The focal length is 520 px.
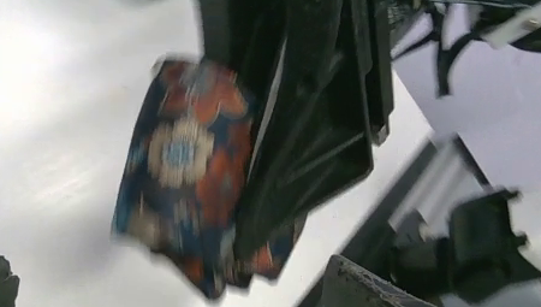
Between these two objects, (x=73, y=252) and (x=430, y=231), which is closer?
(x=73, y=252)

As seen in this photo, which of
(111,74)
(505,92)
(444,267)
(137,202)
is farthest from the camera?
(505,92)

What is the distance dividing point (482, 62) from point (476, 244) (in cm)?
34.9

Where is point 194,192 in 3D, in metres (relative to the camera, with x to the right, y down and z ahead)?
(-0.029, 0.014, 0.194)

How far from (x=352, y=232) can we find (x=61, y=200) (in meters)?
0.329

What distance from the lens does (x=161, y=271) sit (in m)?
0.393

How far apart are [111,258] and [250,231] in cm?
18.9

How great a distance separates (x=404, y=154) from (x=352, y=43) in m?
0.520

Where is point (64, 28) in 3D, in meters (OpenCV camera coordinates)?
(-0.171, -0.104, 0.422)

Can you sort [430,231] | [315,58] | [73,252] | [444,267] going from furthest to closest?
[430,231], [444,267], [73,252], [315,58]

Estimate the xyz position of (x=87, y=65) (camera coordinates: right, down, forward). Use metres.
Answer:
(-0.152, -0.073, 0.422)

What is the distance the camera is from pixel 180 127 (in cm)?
19.5

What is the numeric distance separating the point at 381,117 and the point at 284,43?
0.065 meters

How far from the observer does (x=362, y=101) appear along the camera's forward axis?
0.787 feet

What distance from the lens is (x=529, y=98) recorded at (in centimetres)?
75.1

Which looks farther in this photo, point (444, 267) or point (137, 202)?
point (444, 267)

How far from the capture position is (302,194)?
0.245 m

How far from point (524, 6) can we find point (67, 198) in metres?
0.296

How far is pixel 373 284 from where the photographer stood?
0.116 m

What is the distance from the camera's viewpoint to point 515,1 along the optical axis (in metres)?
0.272

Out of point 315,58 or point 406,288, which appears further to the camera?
point 406,288

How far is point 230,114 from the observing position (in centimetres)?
20.3

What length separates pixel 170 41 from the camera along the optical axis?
1.647ft
